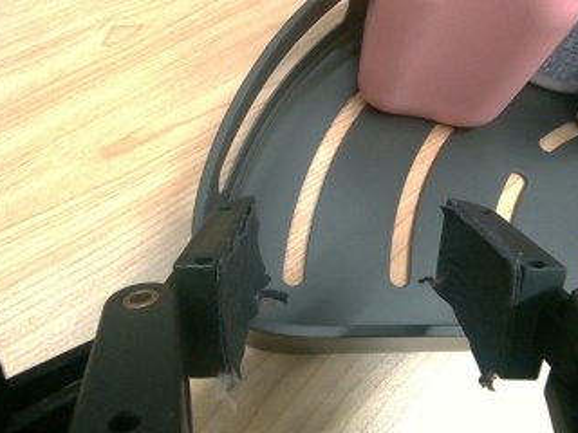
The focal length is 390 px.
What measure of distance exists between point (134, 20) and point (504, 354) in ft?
0.693

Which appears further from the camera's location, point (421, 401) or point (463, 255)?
point (421, 401)

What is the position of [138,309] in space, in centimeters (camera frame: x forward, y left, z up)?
(6.5, 2.4, -1.5)

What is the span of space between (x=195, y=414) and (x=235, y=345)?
63 millimetres

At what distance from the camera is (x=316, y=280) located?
145 mm

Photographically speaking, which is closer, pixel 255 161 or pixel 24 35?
pixel 255 161

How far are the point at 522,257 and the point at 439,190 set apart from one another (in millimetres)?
100

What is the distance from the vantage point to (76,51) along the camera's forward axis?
7.36 inches

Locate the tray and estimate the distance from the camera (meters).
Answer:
[363, 305], 0.142 meters

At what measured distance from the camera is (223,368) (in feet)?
0.240

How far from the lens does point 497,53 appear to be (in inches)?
5.25

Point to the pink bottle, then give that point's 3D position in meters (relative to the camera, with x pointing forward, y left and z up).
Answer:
(456, 55), at (0.140, -0.061, 0.059)

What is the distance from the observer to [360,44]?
7.65 inches

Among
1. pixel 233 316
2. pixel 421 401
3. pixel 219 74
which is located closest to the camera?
pixel 233 316

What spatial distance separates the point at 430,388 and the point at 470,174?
92mm

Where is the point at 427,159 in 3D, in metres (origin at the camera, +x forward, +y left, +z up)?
(0.170, -0.061, 0.025)

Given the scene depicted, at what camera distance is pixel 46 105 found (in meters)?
0.173

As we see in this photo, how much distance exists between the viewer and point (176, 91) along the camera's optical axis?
18.1 cm

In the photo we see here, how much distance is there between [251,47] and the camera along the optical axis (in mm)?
194
